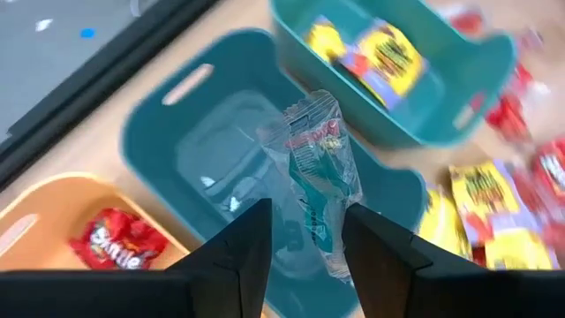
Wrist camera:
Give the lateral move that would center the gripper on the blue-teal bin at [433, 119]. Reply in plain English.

Roughly 14.4 centimetres to the right for the blue-teal bin at [433, 119].

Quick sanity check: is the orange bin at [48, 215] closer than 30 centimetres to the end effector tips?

Yes.

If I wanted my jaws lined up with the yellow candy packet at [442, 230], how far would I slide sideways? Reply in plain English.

14.1 centimetres to the right.

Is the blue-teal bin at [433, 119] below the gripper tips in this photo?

No.

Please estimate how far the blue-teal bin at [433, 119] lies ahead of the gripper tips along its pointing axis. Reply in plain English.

20.0 centimetres or so.

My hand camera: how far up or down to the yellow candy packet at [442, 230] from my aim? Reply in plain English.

10.0 centimetres down in the tool frame.

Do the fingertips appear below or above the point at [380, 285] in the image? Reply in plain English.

In the image, the fingertips are above the point at [380, 285].

